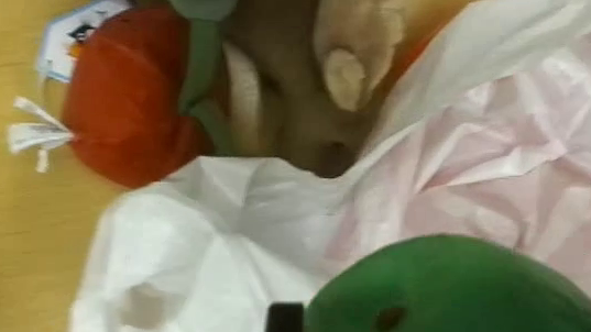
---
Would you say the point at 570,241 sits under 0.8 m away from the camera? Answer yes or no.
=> Yes
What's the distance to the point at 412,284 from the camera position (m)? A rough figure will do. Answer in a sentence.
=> In this image, the depth of the point at 412,284 is roughly 0.15 m.
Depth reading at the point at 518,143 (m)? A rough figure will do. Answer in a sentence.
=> Seen from the camera, the point at 518,143 lies at a depth of 0.43 m.
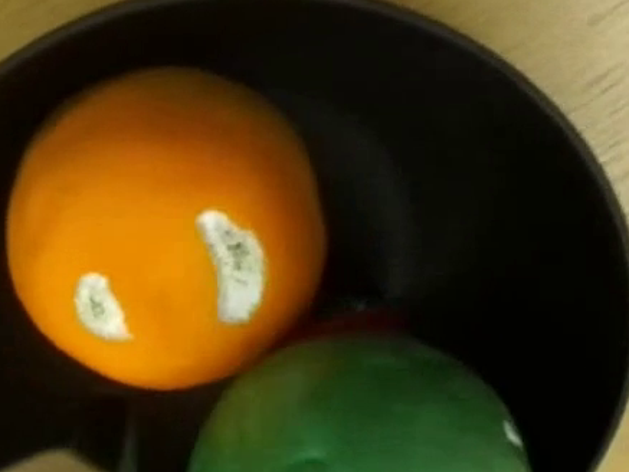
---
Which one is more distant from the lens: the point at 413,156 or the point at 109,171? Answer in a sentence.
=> Out of the point at 413,156 and the point at 109,171, the one further from the camera is the point at 413,156.
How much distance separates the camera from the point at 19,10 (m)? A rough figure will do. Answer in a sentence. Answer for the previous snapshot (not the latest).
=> In camera coordinates, the point at 19,10 has a depth of 0.39 m.
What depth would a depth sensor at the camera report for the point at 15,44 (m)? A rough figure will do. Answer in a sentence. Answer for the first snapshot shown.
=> In camera coordinates, the point at 15,44 has a depth of 0.39 m.
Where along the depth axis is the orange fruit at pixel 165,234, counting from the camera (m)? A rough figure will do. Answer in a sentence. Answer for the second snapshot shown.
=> The distance between the camera and the orange fruit at pixel 165,234 comes out to 0.21 m.
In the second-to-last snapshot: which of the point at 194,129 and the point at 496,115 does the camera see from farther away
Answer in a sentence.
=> Between the point at 194,129 and the point at 496,115, the one lying at greater depth is the point at 496,115.
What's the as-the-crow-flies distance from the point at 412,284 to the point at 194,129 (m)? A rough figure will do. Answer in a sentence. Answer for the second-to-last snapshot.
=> As the crow flies, the point at 412,284 to the point at 194,129 is 0.22 m.
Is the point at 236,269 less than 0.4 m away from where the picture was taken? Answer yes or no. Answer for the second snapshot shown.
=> Yes
